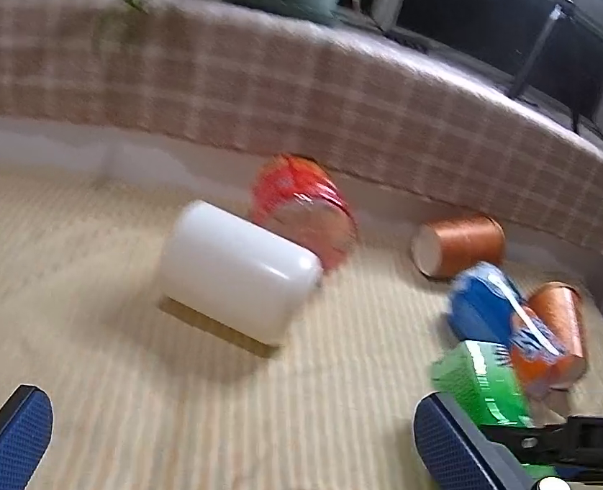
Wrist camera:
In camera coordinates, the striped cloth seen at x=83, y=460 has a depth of 7.7 inches.
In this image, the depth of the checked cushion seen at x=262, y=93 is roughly 15.8 inches.
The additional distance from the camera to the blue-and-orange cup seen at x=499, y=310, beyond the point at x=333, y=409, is 2.7 inches.
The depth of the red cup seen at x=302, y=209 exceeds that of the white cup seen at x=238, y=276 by 2.5 inches.
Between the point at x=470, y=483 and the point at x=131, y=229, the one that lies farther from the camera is the point at x=131, y=229.
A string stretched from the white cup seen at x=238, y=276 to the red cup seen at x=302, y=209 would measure 3.6 inches.
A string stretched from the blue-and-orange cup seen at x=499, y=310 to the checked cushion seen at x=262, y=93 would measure 11.4 inches.
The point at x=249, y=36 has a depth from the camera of 14.6 inches.
